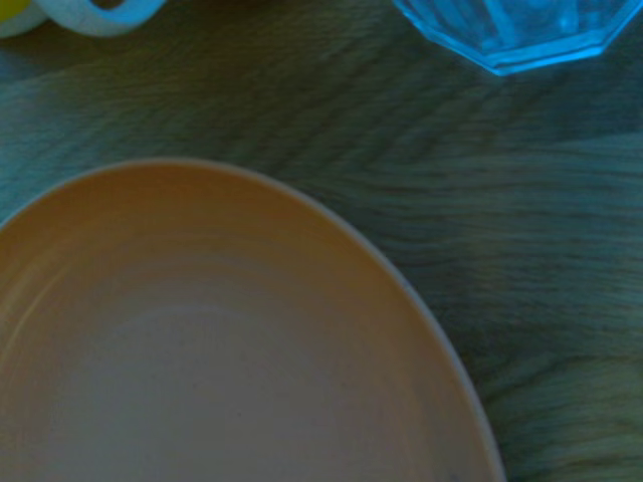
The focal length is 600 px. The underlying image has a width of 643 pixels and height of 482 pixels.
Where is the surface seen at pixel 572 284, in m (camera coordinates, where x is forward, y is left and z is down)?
(0.141, -0.056, 0.009)

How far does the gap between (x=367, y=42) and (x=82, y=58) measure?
0.345 feet

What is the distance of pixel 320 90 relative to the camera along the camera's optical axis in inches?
6.77

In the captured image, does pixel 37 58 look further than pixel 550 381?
Yes

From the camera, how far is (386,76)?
164 millimetres

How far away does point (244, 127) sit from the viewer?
0.181 meters

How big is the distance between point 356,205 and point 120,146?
87 millimetres

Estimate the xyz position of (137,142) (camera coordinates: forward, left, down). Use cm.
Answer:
(19.7, 6.3, -3.3)

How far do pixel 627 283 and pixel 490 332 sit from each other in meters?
0.032

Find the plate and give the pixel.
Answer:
[201,341]

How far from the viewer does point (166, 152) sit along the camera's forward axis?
19.1 centimetres

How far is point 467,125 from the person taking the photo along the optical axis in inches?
6.06

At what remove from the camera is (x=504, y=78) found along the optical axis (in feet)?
0.497

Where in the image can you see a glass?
(502, 30)

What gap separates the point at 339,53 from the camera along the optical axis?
0.171 metres

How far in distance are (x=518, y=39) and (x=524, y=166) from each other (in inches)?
1.18

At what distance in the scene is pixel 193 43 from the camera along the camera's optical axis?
192mm

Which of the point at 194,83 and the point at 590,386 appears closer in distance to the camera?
the point at 590,386
